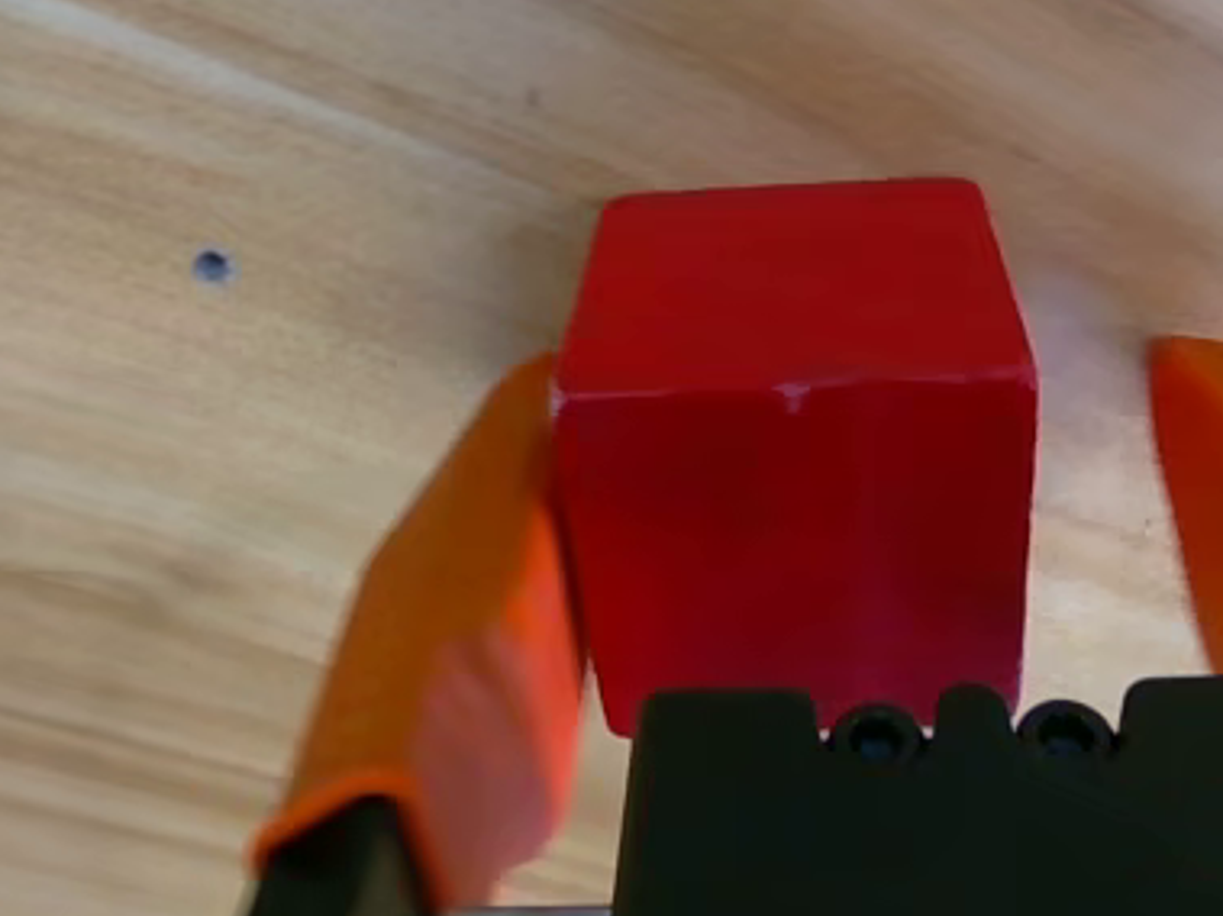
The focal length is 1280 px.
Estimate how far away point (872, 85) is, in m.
0.131
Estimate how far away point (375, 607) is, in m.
0.101
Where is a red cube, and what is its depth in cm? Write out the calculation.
Pixel: (798, 391)
Edges: (560, 467), (1033, 444)
Apparent span = sqrt((1033 - 560)^2 + (467 - 444)^2) = 474 px
Actual span ≈ 3.8 cm
Depth = focal length * actual span / apparent span = 1280 * 3.8 / 474 = 10.3 cm
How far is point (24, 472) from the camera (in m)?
0.153
